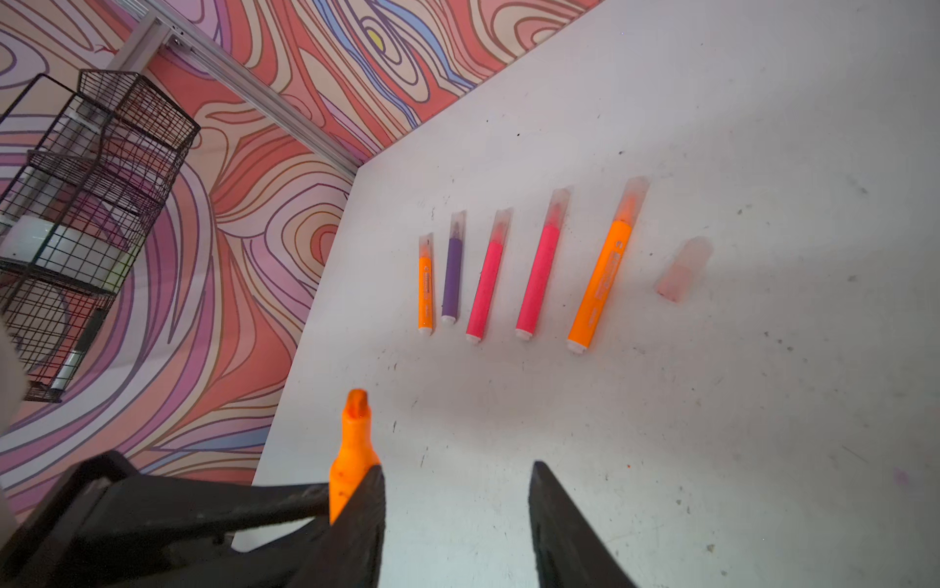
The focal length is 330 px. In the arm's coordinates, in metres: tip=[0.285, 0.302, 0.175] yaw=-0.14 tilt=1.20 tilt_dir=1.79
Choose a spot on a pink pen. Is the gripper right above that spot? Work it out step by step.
Pink pen: pixel (533, 297)
Where the gripper would land: (630, 502)
Error right in the image ≈ -0.031 m
Error up in the image ≈ 0.143 m
Image right, in the arm's axes = (cos(yaw), sin(yaw)) = (cos(-0.14), sin(-0.14)) = (0.990, -0.140)
Image up, in the arm's axes = (-sin(yaw), cos(yaw)) = (0.140, 0.990)
Move = error right · image right + error up · image up = -0.031 · (0.990, -0.140) + 0.143 · (0.140, 0.990) = (-0.011, 0.146) m
Target = tip + move = (0.285, 0.302) + (-0.011, 0.146) = (0.274, 0.448) m
Distance to move = √((-0.011)² + 0.146²) = 0.146 m
Lined up (within 0.02 m)? 0.146 ≥ 0.02, so no
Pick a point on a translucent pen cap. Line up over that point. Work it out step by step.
Translucent pen cap: pixel (638, 184)
Where the gripper would land: (630, 502)
Error right in the image ≈ 0.070 m
Error up in the image ≈ 0.199 m
Image right, in the arm's axes = (cos(yaw), sin(yaw)) = (cos(-0.14), sin(-0.14)) = (0.990, -0.140)
Image up, in the arm's axes = (-sin(yaw), cos(yaw)) = (0.140, 0.990)
Move = error right · image right + error up · image up = 0.070 · (0.990, -0.140) + 0.199 · (0.140, 0.990) = (0.097, 0.187) m
Target = tip + move = (0.285, 0.302) + (0.097, 0.187) = (0.382, 0.489) m
Distance to move = √(0.097² + 0.187²) = 0.211 m
Lined up to begin with (within 0.02 m)? 0.211 ≥ 0.02, so no
